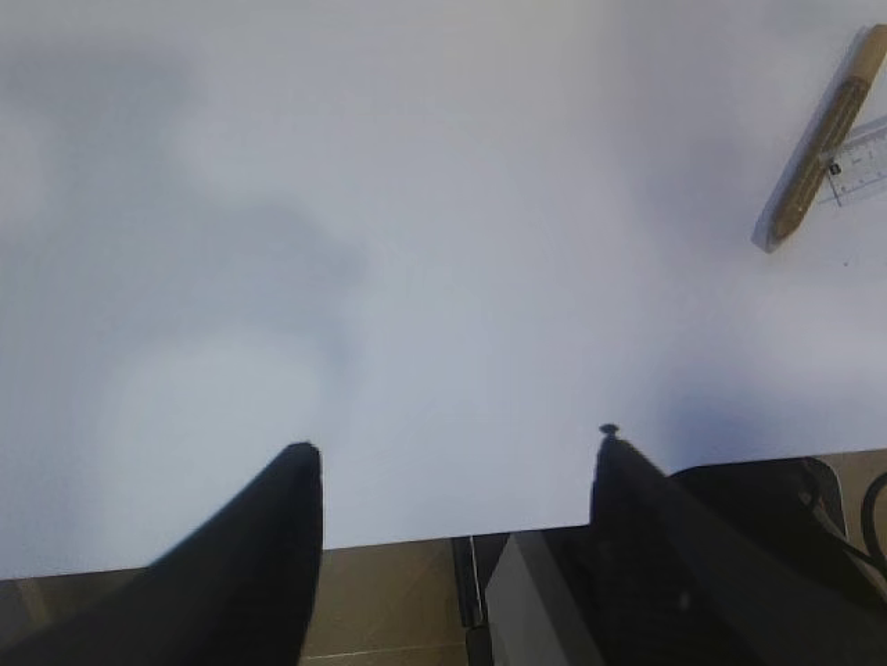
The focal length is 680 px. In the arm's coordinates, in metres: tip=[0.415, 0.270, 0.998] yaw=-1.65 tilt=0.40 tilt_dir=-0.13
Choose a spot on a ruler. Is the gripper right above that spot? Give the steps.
Ruler: at (854, 165)
Spot straight below the gripper: (439, 387)
Error right in the picture ≈ 0.216 m
Error up in the picture ≈ 0.117 m
Picture right, in the arm's axes = (cos(yaw), sin(yaw)) = (cos(-1.65), sin(-1.65)) = (-0.079, -0.997)
Picture up, in the arm's axes = (-sin(yaw), cos(yaw)) = (0.997, -0.079)
Move = error right × picture right + error up × picture up = 0.216 × (-0.079, -0.997) + 0.117 × (0.997, -0.079) = (0.100, -0.225) m
Target = tip + move = (0.415, 0.270) + (0.100, -0.225) = (0.515, 0.045) m
Distance to move = √(0.100² + (-0.225)²) = 0.246 m
Lined up (within 0.02 m)? 0.246 ≥ 0.02, so no
